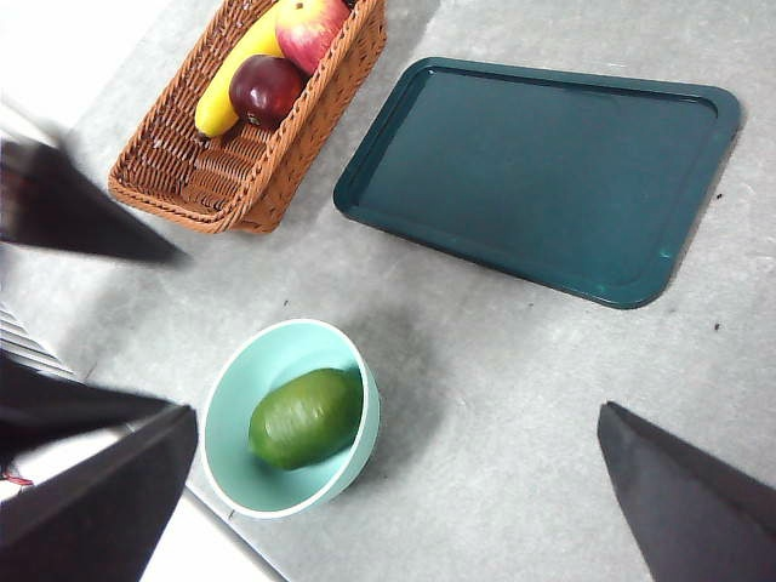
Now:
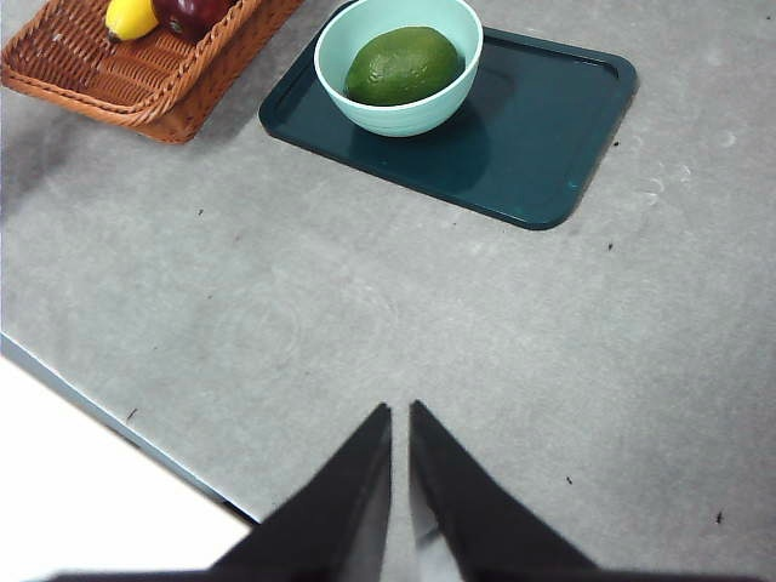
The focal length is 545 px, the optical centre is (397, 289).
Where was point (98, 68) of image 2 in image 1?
[195, 164]
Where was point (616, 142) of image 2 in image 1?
[719, 194]
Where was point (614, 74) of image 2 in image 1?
[712, 111]
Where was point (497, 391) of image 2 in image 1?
[586, 506]
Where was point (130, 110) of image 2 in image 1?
[213, 219]
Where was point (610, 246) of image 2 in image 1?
[716, 327]
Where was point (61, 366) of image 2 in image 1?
hidden
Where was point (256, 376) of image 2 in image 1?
hidden
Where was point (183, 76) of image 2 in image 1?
[257, 179]
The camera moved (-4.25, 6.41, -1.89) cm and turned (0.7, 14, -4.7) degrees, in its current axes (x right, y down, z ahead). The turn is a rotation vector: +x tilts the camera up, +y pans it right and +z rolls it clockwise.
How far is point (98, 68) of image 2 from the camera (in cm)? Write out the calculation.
In image 1: (195, 164)
Lens distortion: small
Corrected for the turn = (195, 164) rotated by (-0.7, -14, 4.7) degrees = (39, 131)
Shift in y = 131 - 68 = 63 px
Pixels from centre = 131 - 289 = -158 px
Depth = (focal length * move down - pixels from centre * move ahead) / shift = (545 * 6.41 - (-158) * (-1.89)) / 63 = (3493.45 - 298.62) / 63 = 3194.83 / 63 = 50.7 cm
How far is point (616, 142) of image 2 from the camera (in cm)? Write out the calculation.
In image 1: (719, 194)
Lens distortion: small
Corrected for the turn = (719, 194) rotated by (-0.7, -14, 4.7) degrees = (564, 229)
Shift in y = 229 - 142 = 87 px
Pixels from centre = 229 - 289 = -60 px
Depth = (focal length * move down - pixels from centre * move ahead) / shift = (545 * 6.41 - (-60) * (-1.89)) / 87 = (3493.45 - 113.4) / 87 = 3380.05 / 87 = 38.9 cm
